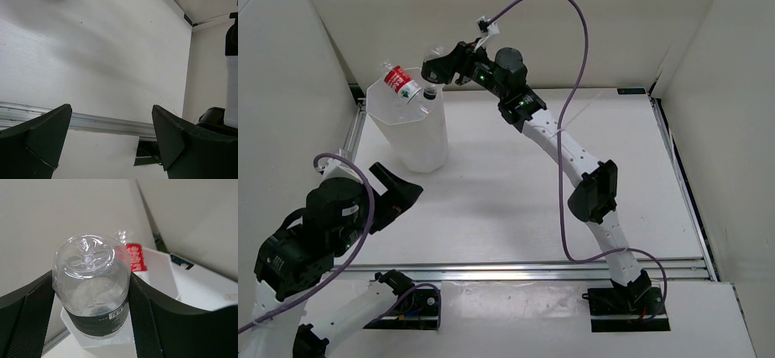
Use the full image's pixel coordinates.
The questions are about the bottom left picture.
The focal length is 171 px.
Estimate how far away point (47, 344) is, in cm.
68.8
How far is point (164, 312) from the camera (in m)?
0.07
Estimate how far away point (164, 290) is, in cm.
26.5
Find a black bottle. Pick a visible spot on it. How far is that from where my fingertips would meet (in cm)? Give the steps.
Where the fingertips would meet: pixel (91, 274), depth ≈ 14.9 cm
Black bottle: pixel (90, 292), depth ≈ 11.4 cm
Ahead = object depth − fingertip depth = 11.4 − 14.9 = -3.5 cm
Right of the fingertips ≈ 0.1 cm
Down from the fingertips ≈ 0.8 cm
Total distance = √(ahead² + right² + down²) = √((-3.5)² + 0.1² + 0.8²) = 3.6 cm
